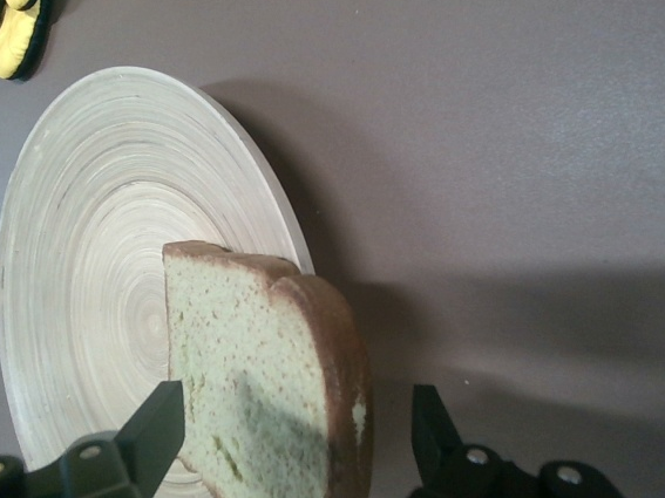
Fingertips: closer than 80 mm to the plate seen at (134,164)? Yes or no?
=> no
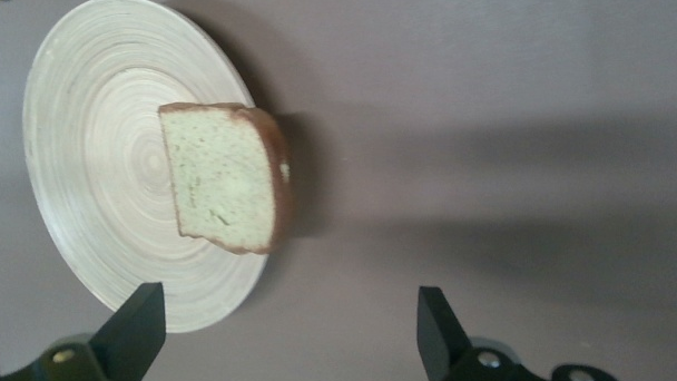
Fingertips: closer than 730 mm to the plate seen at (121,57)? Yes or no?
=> yes
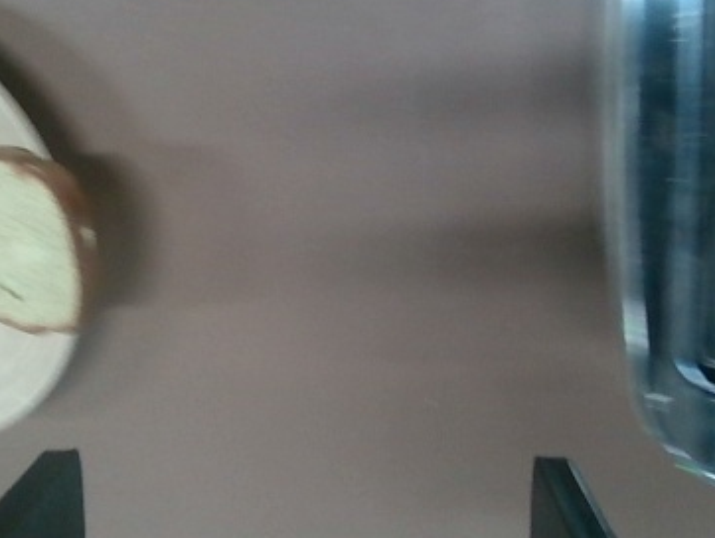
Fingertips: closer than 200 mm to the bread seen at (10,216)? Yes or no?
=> no
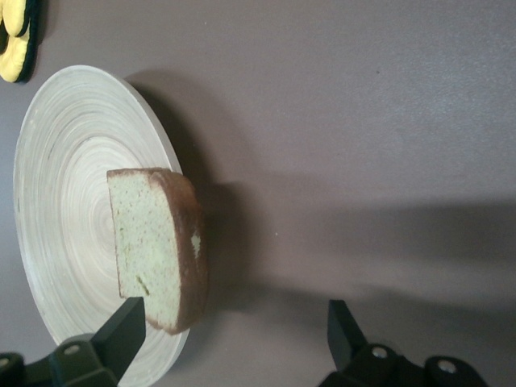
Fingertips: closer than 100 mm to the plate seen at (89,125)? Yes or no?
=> no
